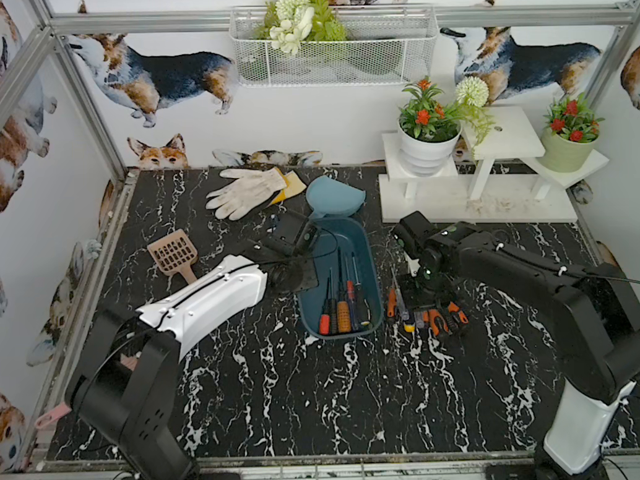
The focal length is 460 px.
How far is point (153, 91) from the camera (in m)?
1.093
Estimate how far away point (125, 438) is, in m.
0.451
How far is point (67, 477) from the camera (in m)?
0.796
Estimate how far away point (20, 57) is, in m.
0.855
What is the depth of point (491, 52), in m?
1.038
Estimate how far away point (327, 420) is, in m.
0.833
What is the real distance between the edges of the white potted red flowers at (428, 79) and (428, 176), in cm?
20.3
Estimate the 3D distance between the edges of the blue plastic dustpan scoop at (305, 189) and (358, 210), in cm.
14.4
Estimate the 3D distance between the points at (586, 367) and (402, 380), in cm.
43.0
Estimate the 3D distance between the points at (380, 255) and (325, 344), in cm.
24.8
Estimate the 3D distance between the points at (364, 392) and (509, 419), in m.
0.263
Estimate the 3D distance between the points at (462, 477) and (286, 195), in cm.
70.6
